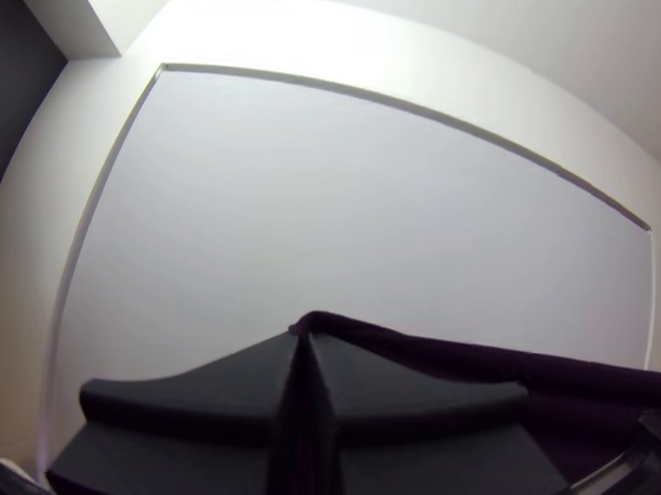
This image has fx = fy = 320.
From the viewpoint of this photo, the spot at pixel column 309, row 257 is 60.6 centimeters away.
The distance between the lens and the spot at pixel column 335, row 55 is 73.7 centimeters.
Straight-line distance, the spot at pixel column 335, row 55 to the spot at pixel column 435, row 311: 67.4 centimeters.
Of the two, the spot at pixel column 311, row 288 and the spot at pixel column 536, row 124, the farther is the spot at pixel column 536, row 124.
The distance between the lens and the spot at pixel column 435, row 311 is 59.8 centimeters.
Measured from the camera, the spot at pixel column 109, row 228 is 58.6 centimeters away.
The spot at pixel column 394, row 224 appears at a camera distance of 63.5 centimeters.
